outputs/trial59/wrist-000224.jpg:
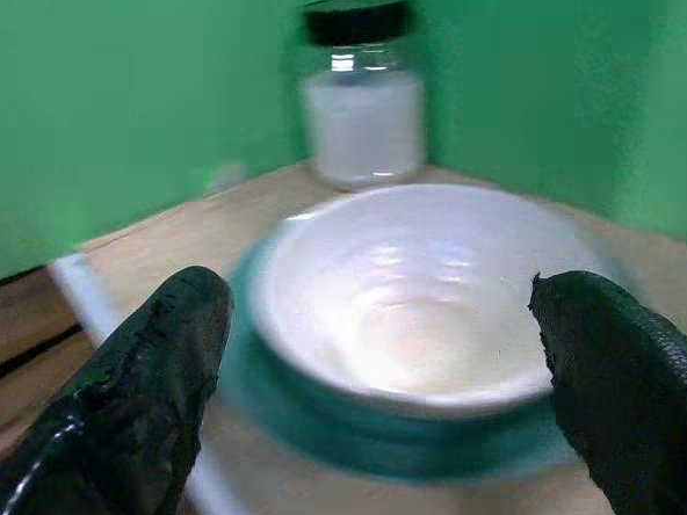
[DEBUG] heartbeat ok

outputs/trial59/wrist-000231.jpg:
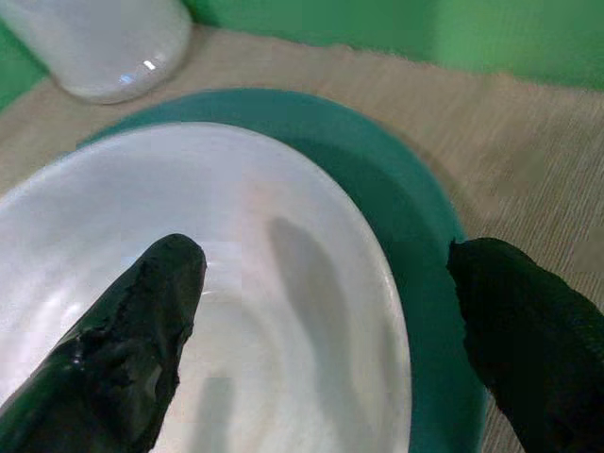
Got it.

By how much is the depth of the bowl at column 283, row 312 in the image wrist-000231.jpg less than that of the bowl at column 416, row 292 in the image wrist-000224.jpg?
12.7 cm
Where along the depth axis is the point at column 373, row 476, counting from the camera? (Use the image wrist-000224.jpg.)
About 16.9 cm
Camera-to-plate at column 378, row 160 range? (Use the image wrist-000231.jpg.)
About 15.8 cm
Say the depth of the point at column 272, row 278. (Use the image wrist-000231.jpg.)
About 13.7 cm
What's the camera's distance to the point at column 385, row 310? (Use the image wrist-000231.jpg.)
About 9.0 cm
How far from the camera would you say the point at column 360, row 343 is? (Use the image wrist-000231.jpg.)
About 10.1 cm
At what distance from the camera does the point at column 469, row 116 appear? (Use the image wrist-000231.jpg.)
About 16.4 cm
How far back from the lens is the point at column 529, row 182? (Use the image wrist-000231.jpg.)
About 14.4 cm
